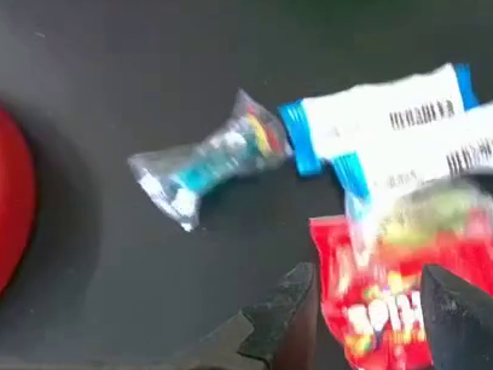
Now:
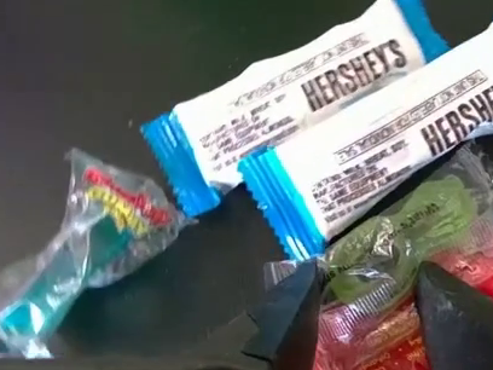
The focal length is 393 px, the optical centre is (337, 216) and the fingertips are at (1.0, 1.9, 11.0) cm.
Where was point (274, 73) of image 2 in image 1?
[373, 97]
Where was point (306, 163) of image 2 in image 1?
[376, 164]
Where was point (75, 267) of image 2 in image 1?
[224, 160]
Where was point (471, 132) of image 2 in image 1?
[475, 166]
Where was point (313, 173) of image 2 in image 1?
[378, 172]
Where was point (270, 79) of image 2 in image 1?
[369, 101]
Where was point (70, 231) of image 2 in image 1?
[224, 138]
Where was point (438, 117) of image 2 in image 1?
[457, 151]
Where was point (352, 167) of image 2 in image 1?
[403, 172]
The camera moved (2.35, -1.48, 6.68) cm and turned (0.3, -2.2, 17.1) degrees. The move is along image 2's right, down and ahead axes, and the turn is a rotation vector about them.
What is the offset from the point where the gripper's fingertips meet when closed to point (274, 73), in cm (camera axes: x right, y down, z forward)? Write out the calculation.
Match in image 1: (373, 97)
Lens distortion: small
Corrected for the turn = (373, 97) rotated by (-0.3, 2.2, -17.1) degrees = (352, 91)
Parallax in x = 352 - 274 = 78 px
Pixels from centre = 352 - 337 = 15 px
Depth = (focal length × move right - pixels from centre × move ahead) / parallax = (393 × 2.35 - 15 × 6.68) / 78 = (923.55 - 100.2) / 78 = 823.35 / 78 = 10.6 cm
Right of the camera = (x - centre x) × depth / focal length = (274 - 337) × 10.6 / 393 = -1.7 cm
Down from the camera = (y - centre y) × depth / focal length = (73 - 216) × 10.6 / 393 = -3.9 cm
From the fingertips = (right, down, depth) - fingertips = (-1.7, -3.9, 10.6) - (1.0, 1.9, 11.0) = (-2.7, -5.8, -0.4) cm
Between the fingers? no
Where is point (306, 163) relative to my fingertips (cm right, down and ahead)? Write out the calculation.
Match in image 1: (376, 164)
Lens distortion: small
Corrected for the turn = (376, 164) rotated by (-0.3, 2.2, -17.1) degrees = (374, 154)
Parallax in x = 374 - 306 = 68 px
Pixels from centre = 374 - 337 = 37 px
Depth = (focal length × move right - pixels from centre × move ahead) / parallax = (393 × 2.35 - 37 × 6.68) / 68 = (923.55 - 247.16) / 68 = 676.39 / 68 = 9.9 cm
Right of the camera = (x - centre x) × depth / focal length = (306 - 337) × 9.9 / 393 = -0.8 cm
Down from the camera = (y - centre y) × depth / focal length = (163 - 216) × 9.9 / 393 = -1.3 cm
From the fingertips = (right, down, depth) - fingertips = (-0.8, -1.3, 9.9) - (1.0, 1.9, 11.0) = (-1.8, -3.2, -1.1) cm
Between the fingers? no
